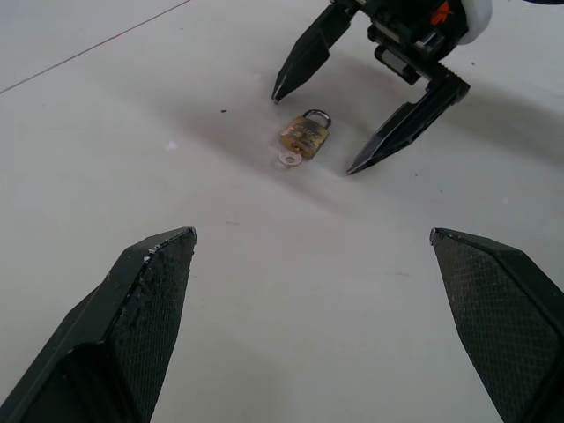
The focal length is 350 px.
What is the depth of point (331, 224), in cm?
19.2
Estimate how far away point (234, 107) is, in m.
0.230
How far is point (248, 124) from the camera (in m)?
0.224
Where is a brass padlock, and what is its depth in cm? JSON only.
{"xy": [304, 137], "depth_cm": 21.5}
